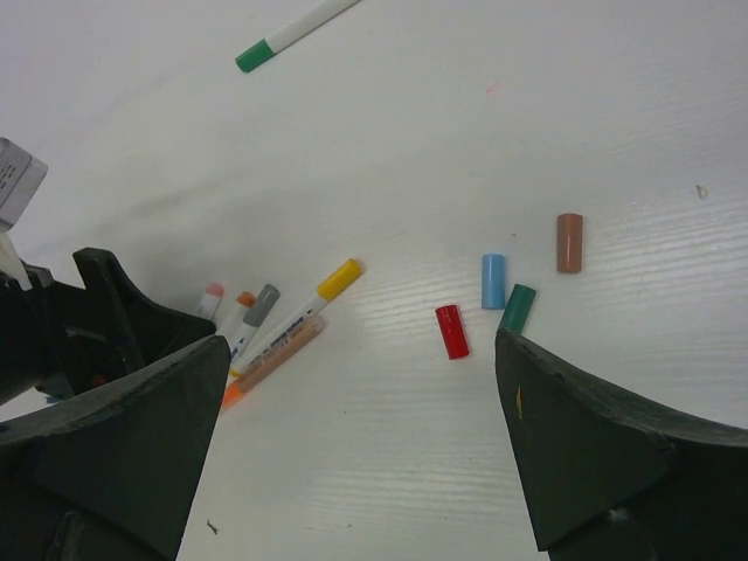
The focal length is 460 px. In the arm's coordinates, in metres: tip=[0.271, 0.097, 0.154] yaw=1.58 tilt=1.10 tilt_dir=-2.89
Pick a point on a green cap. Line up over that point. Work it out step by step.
Green cap: at (261, 53)
Where the gripper would land: (465, 350)
Offset right in the image ≈ -0.138 m
Offset up in the image ≈ 0.222 m
Image right, in the arm's axes = (cos(yaw), sin(yaw)) = (cos(1.58), sin(1.58)) = (-0.009, 1.000)
Image up, in the arm's axes = (-sin(yaw), cos(yaw)) = (-1.000, -0.009)
Move = offset right × image right + offset up × image up = -0.138 × (-0.009, 1.000) + 0.222 × (-1.000, -0.009) = (-0.221, -0.140) m
Target = tip + move = (0.271, 0.097) + (-0.221, -0.140) = (0.050, -0.043) m
Distance to move = √((-0.221)² + (-0.140)²) = 0.262 m
Lined up before the move (within 0.02 m)? 0.262 ≥ 0.02, so no
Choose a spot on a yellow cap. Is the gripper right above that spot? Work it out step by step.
Yellow cap: at (341, 279)
Where the gripper would land: (465, 350)
Offset right in the image ≈ -0.077 m
Offset up in the image ≈ 0.047 m
Image right, in the arm's axes = (cos(yaw), sin(yaw)) = (cos(1.58), sin(1.58)) = (-0.009, 1.000)
Image up, in the arm's axes = (-sin(yaw), cos(yaw)) = (-1.000, -0.009)
Move = offset right × image right + offset up × image up = -0.077 × (-0.009, 1.000) + 0.047 × (-1.000, -0.009) = (-0.046, -0.077) m
Target = tip + move = (0.271, 0.097) + (-0.046, -0.077) = (0.225, 0.020) m
Distance to move = √((-0.046)² + (-0.077)²) = 0.090 m
Lined up (within 0.02 m)? 0.090 ≥ 0.02, so no
